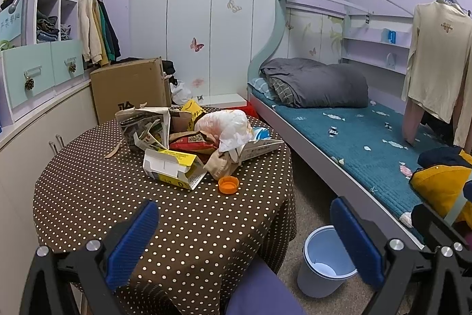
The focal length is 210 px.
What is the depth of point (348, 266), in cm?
68.2
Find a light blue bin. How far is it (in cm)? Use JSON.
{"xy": [326, 257], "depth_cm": 79.0}
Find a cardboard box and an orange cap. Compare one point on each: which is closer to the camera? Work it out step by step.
Cardboard box: at (130, 87), depth ≈ 107.1 cm
Orange cap: at (229, 185), depth ≈ 30.5 cm
Compare the depths: 30.5 < 107.1
Closer: orange cap
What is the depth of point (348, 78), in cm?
154.2
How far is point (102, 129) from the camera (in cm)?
49.8
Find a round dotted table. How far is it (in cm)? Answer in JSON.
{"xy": [113, 196], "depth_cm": 27.2}
